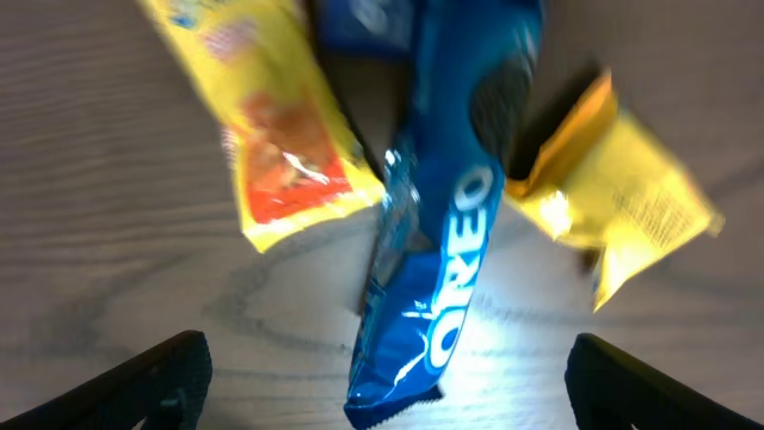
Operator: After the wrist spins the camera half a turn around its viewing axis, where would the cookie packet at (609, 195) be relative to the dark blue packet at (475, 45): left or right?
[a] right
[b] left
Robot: b
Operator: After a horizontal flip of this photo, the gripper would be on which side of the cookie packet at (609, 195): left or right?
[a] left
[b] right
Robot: b
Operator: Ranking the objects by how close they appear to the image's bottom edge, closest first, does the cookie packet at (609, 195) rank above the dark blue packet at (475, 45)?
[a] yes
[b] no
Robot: a
